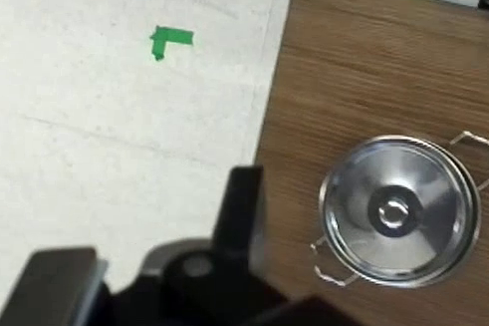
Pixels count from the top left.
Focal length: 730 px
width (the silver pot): 11.0 cm
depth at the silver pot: 49.1 cm
